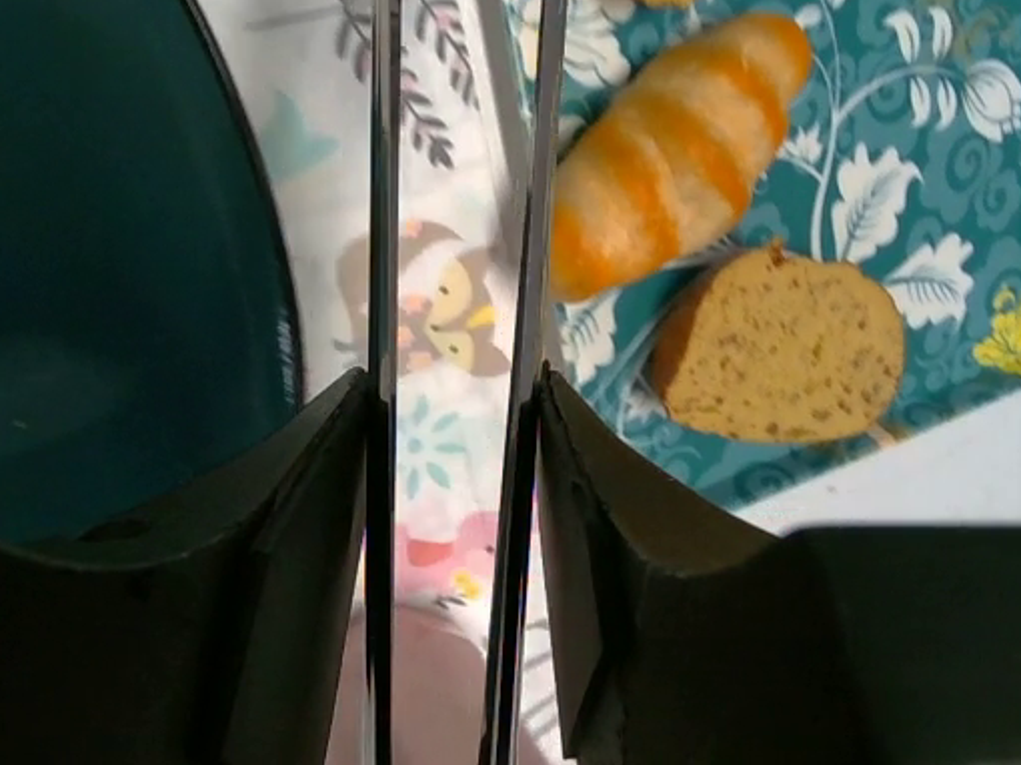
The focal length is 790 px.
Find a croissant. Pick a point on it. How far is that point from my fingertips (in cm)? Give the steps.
Where the fingertips would meet: at (453, 385), depth ≈ 14.9 cm
Croissant: at (657, 177), depth ≈ 24.9 cm
Ahead = object depth - fingertip depth = 24.9 - 14.9 = 10.0 cm
Right of the fingertips ≈ 6.0 cm
Down from the fingertips ≈ -5.5 cm
Distance = sqrt(ahead^2 + right^2 + down^2) = sqrt(10.0^2 + 6.0^2 + (-5.5)^2) = 12.9 cm
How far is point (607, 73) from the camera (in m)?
0.279
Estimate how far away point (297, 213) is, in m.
0.257
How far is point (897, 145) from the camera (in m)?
0.330
